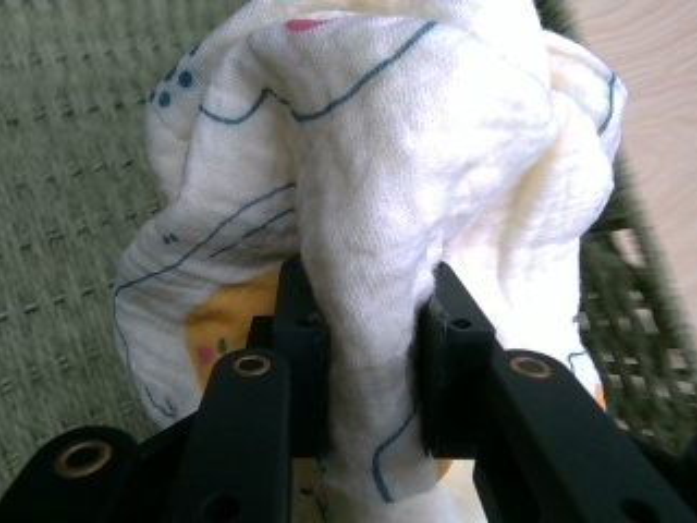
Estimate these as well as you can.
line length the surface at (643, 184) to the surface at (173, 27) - 13 inches
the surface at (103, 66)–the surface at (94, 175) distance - 2 inches
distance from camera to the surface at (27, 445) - 7 inches
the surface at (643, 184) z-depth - 14 inches
